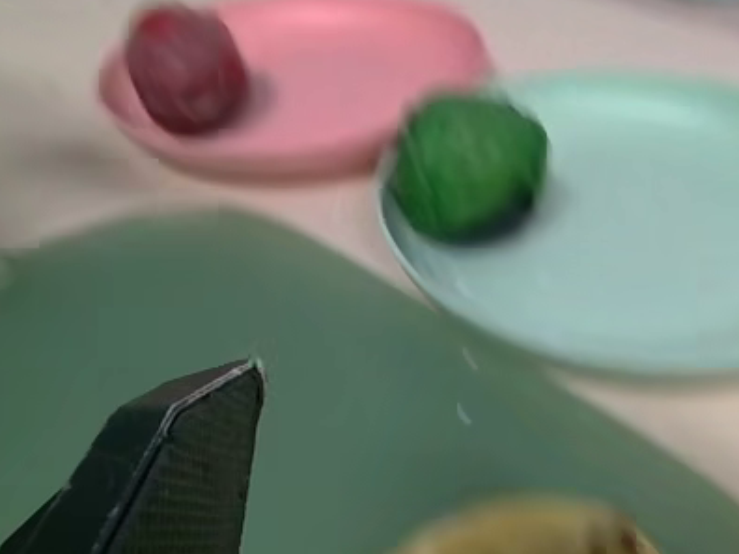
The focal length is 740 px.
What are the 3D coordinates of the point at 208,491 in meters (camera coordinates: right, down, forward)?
(-0.017, 0.023, 0.080)

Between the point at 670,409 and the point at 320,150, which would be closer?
the point at 670,409

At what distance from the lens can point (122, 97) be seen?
38.6 centimetres

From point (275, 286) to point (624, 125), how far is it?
0.178m

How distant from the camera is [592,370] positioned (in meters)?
0.222

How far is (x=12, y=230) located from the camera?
0.320 m

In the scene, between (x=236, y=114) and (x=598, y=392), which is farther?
(x=236, y=114)

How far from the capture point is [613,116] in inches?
13.29

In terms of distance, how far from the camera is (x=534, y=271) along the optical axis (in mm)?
265

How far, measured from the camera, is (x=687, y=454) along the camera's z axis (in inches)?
7.78

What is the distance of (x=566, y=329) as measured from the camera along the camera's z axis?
0.239 metres

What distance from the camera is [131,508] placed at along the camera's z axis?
6.4 cm

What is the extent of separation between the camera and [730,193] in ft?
0.955

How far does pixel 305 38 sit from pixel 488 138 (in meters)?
0.215

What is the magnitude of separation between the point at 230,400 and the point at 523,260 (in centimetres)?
19.7

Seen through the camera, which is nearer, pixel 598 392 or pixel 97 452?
pixel 97 452

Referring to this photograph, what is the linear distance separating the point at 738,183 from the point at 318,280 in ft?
0.582

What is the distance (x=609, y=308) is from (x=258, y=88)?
0.235 m

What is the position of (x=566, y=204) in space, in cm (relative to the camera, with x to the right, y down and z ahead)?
(8.0, -3.0, 29.6)

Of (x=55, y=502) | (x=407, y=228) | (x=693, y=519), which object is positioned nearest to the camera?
(x=55, y=502)

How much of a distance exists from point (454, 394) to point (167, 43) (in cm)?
22.4

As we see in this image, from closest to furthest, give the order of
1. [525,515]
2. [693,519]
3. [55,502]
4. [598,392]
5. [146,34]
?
[55,502]
[525,515]
[693,519]
[598,392]
[146,34]

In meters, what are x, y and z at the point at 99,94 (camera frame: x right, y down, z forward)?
(-0.128, -0.087, 0.377)
